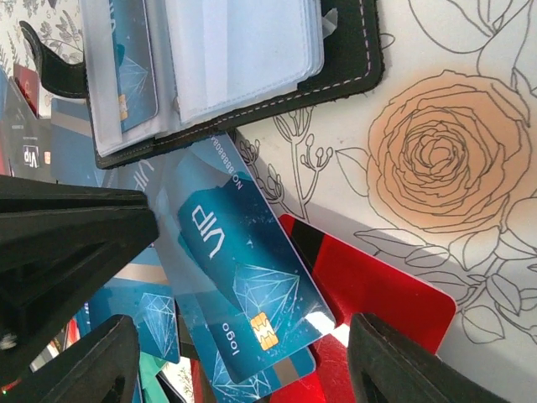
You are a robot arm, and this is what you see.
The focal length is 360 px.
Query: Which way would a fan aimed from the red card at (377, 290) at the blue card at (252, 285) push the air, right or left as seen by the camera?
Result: left
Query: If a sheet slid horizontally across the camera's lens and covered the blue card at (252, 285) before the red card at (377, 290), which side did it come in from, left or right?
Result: left
